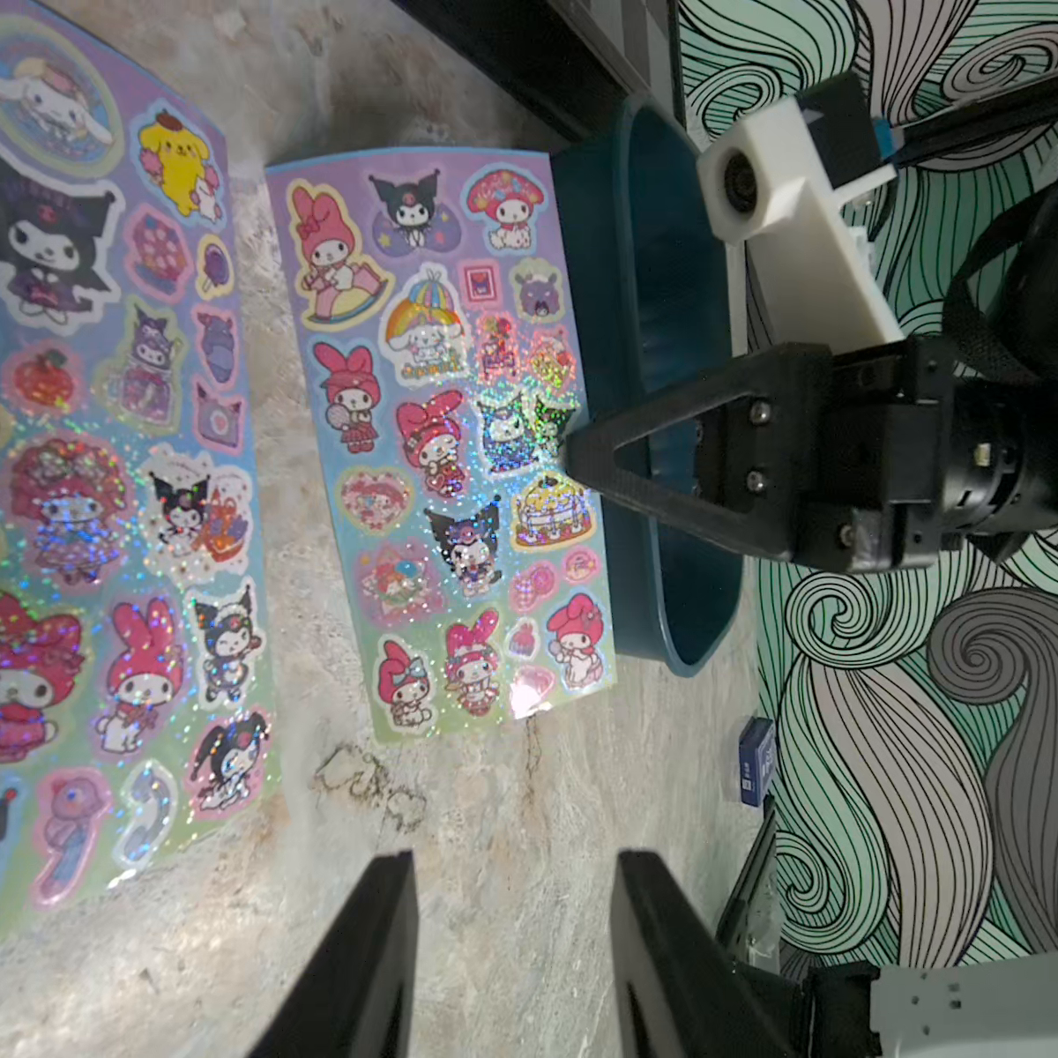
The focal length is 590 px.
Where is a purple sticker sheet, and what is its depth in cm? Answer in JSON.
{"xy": [418, 236], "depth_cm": 17.4}
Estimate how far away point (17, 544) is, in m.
0.119
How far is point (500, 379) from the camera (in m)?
0.186
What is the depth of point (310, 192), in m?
0.169
